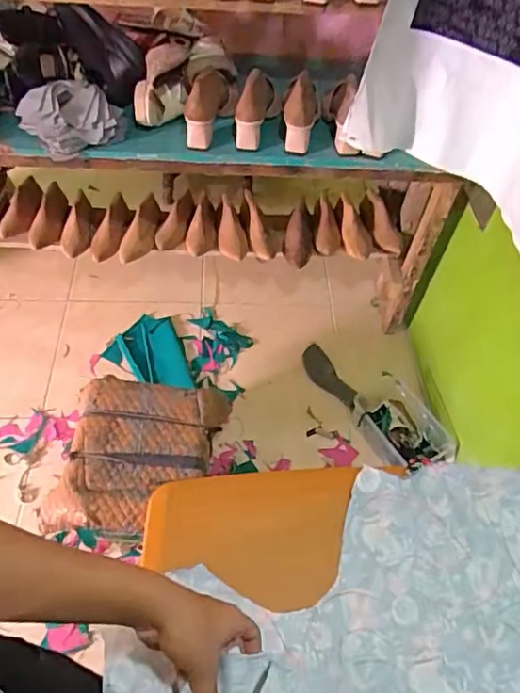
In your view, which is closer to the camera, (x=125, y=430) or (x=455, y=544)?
(x=455, y=544)

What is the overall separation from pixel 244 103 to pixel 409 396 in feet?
2.795

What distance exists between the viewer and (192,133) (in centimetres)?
112.0

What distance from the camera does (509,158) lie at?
1.123m

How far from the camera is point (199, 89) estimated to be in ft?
3.588

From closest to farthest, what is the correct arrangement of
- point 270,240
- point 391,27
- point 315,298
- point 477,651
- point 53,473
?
point 477,651 < point 391,27 < point 53,473 < point 270,240 < point 315,298

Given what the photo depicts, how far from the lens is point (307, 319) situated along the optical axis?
1721 mm

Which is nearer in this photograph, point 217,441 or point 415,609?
point 415,609

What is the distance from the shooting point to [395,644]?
1.702 ft

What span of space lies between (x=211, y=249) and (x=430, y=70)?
0.682m

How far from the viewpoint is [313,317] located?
1.727m

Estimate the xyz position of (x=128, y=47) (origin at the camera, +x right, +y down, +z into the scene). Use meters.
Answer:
(-0.266, -0.604, 1.119)

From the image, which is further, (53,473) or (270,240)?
(270,240)

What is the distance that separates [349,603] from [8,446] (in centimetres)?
112.2

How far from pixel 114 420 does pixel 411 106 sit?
0.922 metres

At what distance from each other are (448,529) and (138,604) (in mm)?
345

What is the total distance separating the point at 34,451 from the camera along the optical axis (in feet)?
4.556

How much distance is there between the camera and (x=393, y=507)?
593 mm

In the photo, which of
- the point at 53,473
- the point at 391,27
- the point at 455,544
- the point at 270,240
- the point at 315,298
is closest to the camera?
the point at 455,544

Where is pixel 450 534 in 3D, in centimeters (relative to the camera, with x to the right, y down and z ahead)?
(20.2, 19.9, 58.8)

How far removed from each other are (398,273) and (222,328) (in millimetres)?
534

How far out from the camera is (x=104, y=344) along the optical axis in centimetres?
160.8

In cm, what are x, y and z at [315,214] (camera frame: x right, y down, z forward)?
(16.6, -39.9, 166.7)
